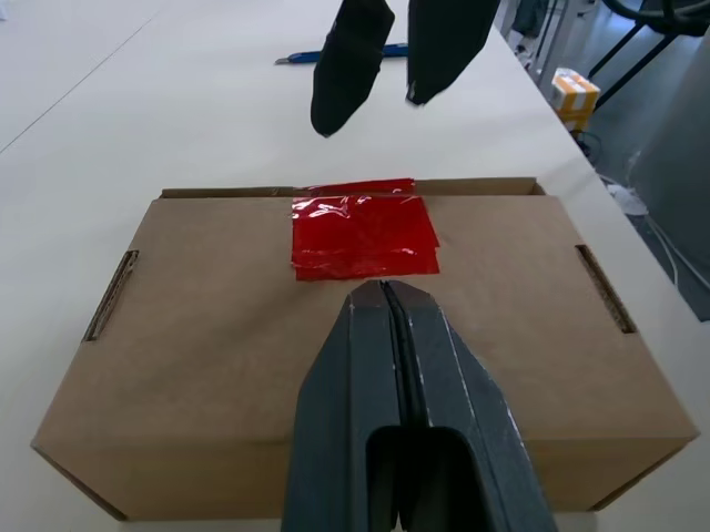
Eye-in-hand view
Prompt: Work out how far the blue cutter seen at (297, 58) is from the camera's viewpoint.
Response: 38.6 centimeters

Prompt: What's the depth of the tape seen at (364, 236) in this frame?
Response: 13.3 centimeters

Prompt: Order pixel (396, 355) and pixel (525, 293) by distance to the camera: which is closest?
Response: Pixel (396, 355)

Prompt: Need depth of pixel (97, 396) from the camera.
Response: 9.8 centimeters

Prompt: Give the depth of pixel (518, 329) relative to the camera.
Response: 10.8 centimeters

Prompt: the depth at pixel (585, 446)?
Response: 9.2 centimeters

